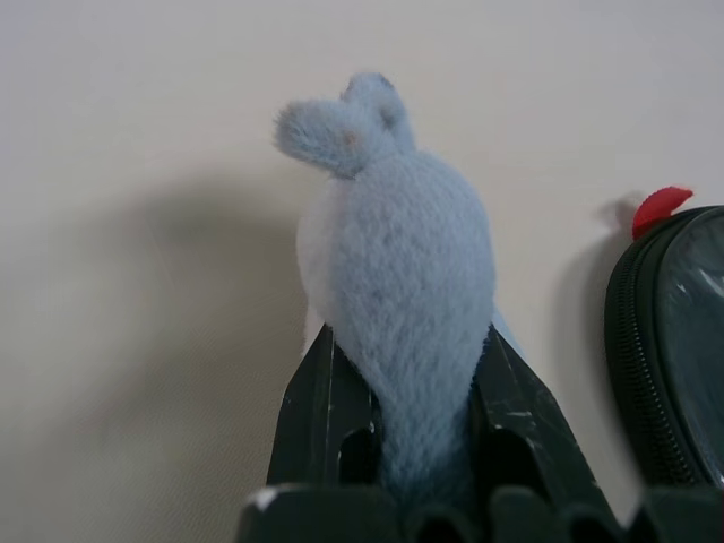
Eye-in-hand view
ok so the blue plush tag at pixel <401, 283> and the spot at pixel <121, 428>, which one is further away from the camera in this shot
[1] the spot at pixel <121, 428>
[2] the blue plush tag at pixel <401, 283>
1
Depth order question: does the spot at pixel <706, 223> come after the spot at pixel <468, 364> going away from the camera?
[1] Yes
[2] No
1
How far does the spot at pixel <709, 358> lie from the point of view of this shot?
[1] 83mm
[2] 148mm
2
